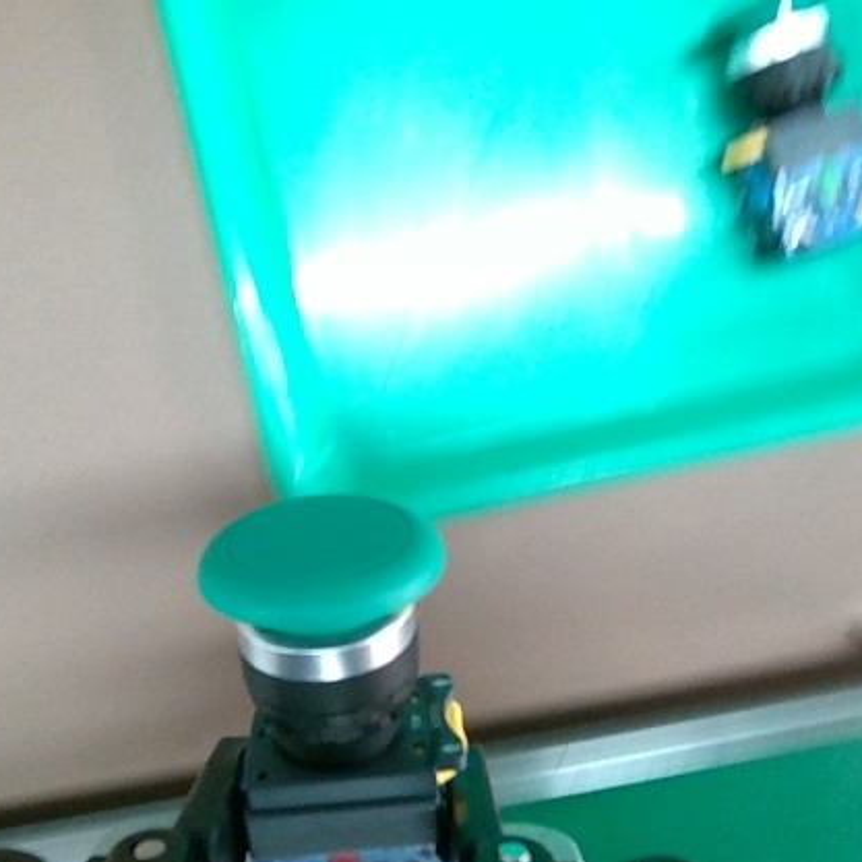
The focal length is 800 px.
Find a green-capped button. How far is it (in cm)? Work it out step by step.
Position in the image: (309, 567)
Edge pixels: (199, 569), (443, 569)
Apparent span = 443 - 199 = 244 px
Physical span ≈ 3.9 cm
Distance from the camera = focal length * physical span / apparent span = 800 * 3.9 / 244 = 12.8 cm
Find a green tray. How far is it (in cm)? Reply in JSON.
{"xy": [501, 294], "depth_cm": 27.9}
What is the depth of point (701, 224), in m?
0.277
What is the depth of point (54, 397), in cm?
27.9
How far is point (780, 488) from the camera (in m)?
0.291
